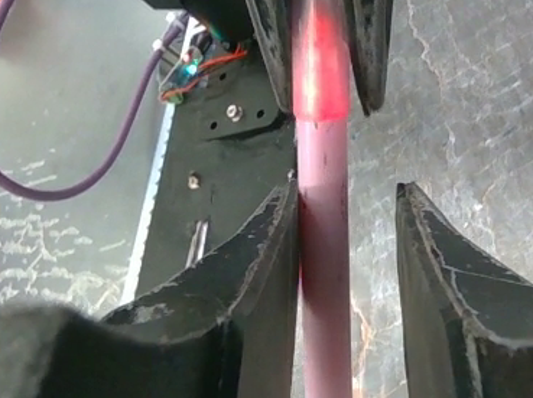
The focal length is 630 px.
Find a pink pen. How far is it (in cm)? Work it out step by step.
Position in the image: (319, 42)
Edges: (299, 194), (345, 194)
Apparent size = 345 - 299 = 46 px
Physical size: about 1.0 cm
Depth = focal length * physical size / apparent size = 630 * 1.0 / 46 = 13.7 cm
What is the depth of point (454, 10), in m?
0.378
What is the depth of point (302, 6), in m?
0.130
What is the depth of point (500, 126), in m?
0.326
